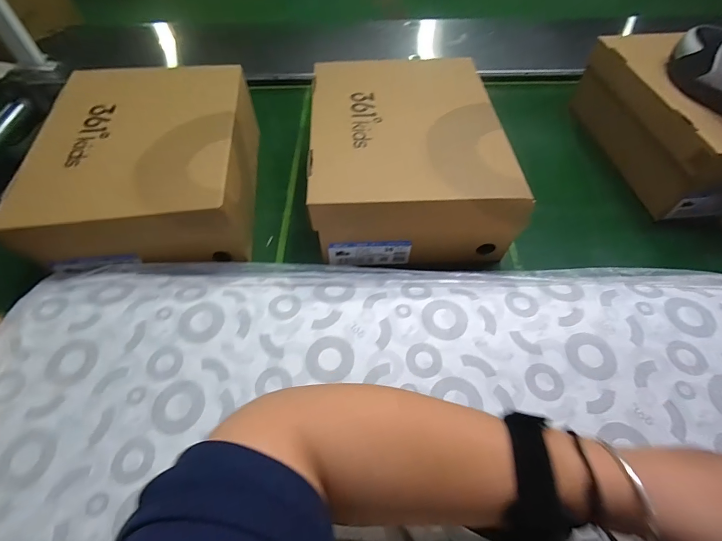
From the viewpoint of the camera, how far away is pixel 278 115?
27.29 inches

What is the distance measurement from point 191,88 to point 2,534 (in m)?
0.520

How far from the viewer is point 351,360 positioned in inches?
14.36

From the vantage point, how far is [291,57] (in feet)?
3.344

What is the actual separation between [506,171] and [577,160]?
0.276 m

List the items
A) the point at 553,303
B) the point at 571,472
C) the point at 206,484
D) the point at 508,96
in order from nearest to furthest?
the point at 206,484 → the point at 571,472 → the point at 553,303 → the point at 508,96

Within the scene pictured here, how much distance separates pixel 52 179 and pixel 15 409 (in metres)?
0.246

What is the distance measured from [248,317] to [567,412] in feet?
1.078

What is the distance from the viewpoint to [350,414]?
0.697 ft

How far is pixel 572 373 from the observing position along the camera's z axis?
1.155 feet

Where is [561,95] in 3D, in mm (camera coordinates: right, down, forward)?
(347, -302, 620)

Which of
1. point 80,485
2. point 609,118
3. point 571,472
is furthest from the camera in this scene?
point 609,118

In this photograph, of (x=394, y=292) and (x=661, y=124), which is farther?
(x=661, y=124)

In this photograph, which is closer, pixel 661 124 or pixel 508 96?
pixel 661 124

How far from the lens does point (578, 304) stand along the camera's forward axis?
0.395 m

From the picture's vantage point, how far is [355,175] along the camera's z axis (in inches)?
16.91

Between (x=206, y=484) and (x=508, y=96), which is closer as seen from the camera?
(x=206, y=484)

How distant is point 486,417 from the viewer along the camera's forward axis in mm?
214

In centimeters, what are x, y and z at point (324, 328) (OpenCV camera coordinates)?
(-3.9, 6.2, 38.2)

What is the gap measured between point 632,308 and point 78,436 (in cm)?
56.6

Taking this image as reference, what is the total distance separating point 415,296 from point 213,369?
22.8cm

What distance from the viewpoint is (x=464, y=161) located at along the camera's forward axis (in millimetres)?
431

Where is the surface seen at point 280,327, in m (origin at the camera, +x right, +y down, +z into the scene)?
(-0.087, 0.061, 0.384)
